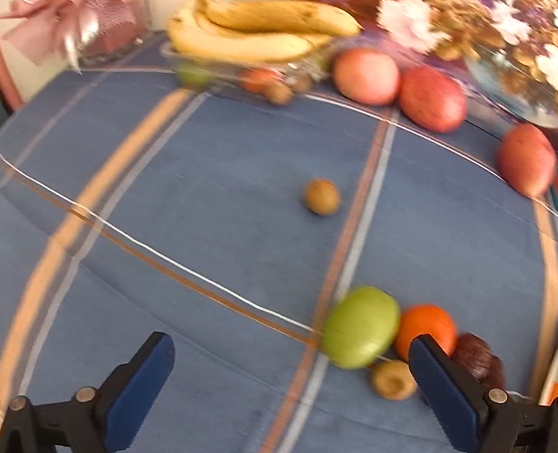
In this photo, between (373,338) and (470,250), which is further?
(470,250)

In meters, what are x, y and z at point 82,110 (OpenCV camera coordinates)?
(-0.268, -0.165, 0.293)

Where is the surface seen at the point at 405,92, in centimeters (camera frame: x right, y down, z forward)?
(13.1, -14.5, 25.3)

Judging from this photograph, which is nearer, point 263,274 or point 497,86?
point 263,274

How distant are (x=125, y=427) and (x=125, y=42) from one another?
22.03 inches

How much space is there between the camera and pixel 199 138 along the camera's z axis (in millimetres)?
247

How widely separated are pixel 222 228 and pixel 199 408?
123 millimetres

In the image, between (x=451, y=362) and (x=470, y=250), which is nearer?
(x=451, y=362)

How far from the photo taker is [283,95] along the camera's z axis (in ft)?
0.855

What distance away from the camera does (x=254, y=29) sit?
254 millimetres

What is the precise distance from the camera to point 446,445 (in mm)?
120

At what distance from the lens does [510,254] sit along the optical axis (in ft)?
0.610

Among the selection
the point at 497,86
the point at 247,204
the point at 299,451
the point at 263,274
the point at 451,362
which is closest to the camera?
the point at 451,362

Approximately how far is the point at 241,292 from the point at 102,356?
110mm

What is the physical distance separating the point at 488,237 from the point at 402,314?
12.2 centimetres

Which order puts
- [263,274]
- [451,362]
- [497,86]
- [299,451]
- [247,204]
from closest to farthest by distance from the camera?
[451,362] < [299,451] < [263,274] < [247,204] < [497,86]

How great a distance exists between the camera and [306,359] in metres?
0.156

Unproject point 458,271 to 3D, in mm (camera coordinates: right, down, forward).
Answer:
(136, 32, 181)

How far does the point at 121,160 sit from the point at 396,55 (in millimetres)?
327

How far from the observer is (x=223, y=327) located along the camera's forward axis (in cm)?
16.5

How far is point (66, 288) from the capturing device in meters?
0.172

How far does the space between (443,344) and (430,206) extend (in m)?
0.118

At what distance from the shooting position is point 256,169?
0.227 meters
